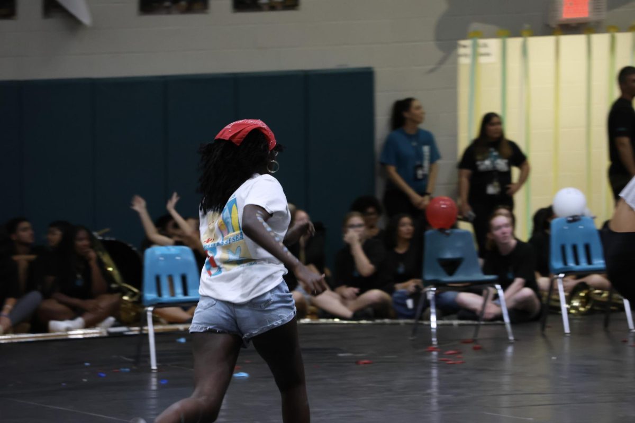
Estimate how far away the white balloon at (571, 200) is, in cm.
1799.6
